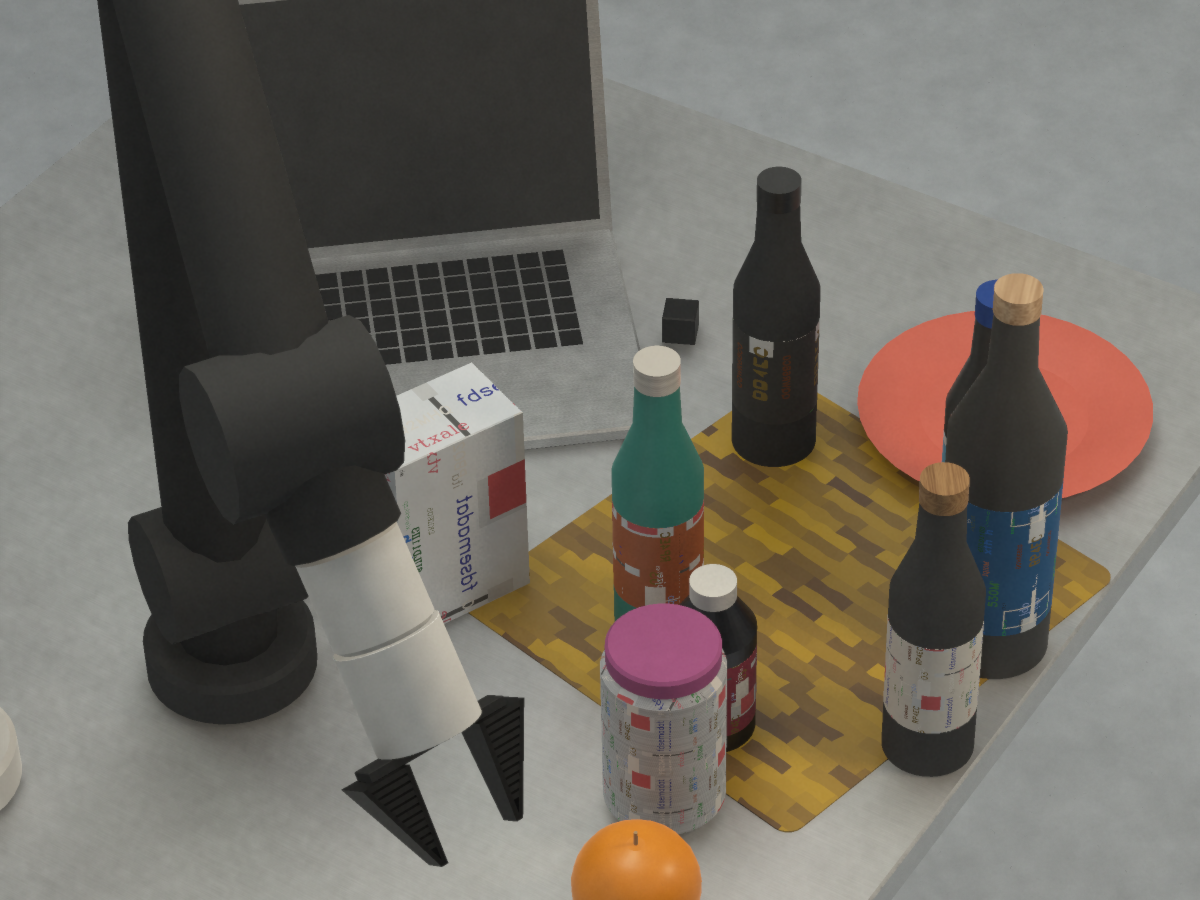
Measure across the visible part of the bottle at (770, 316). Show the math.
Actual span ≈ 5.9 cm
Endpoints: (733, 316), (819, 317)
Span in the image = √((819 − 733)² + (317 − 316)²) = 86 px
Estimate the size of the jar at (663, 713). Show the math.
Actual span ≈ 14.2 cm
Endpoints: (663, 604), (663, 824)
Span in the image = 824 − 604 = 220 px
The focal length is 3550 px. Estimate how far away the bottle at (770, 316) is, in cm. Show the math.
Distance = focal length × actual span ÷ span in the image = 3550 × 5.9 ÷ 86 = 243.5 cm
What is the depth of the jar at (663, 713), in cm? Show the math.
Distance = focal length × actual span ÷ span in the image = 3550 × 14.2 ÷ 220 = 229.1 cm
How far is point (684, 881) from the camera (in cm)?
213.7
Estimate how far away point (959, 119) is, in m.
4.03
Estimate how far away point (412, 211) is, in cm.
266.1
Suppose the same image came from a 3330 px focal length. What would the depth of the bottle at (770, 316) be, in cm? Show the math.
Distance = focal length × actual span ÷ span in the image = 3330 × 5.9 ÷ 86 = 228.5 cm
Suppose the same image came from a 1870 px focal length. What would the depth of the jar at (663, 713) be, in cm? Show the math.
Distance = focal length × actual span ÷ span in the image = 1870 × 14.2 ÷ 220 = 120.7 cm
